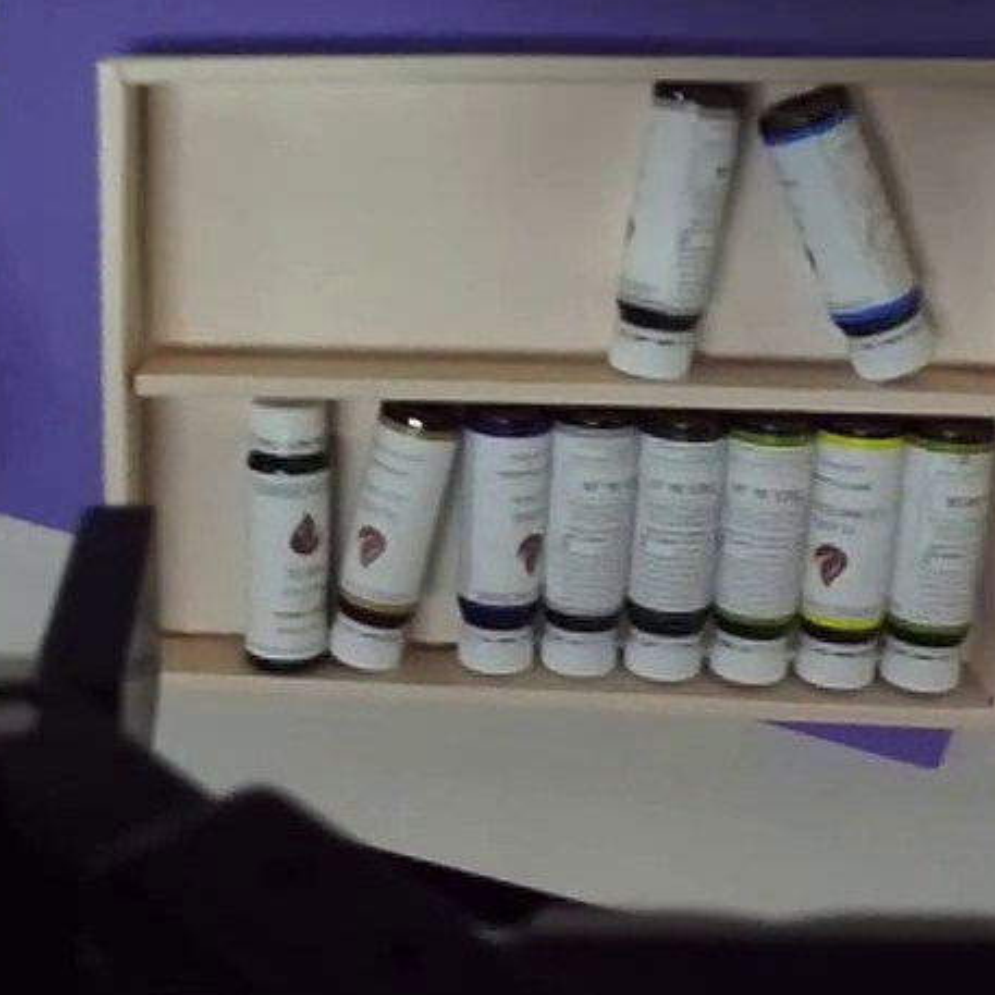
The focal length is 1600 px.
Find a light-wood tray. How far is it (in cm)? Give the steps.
Pixel: (360, 201)
Edge pixels: (658, 710), (667, 59)
Size in the image = √((667 − 658)² + (710 − 59)²) = 651 px
Actual size ≈ 18.3 cm
Depth = focal length × actual size / size in the image = 1600 × 18.3 / 651 = 45.0 cm
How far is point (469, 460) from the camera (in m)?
0.449
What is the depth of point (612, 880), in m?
0.506
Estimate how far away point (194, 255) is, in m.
0.453
